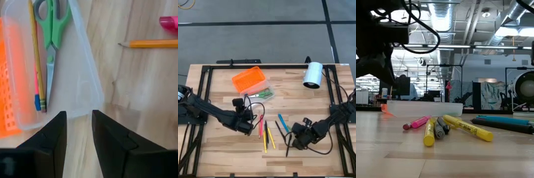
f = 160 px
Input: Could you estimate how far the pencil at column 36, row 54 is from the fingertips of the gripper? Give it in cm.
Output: 16.9
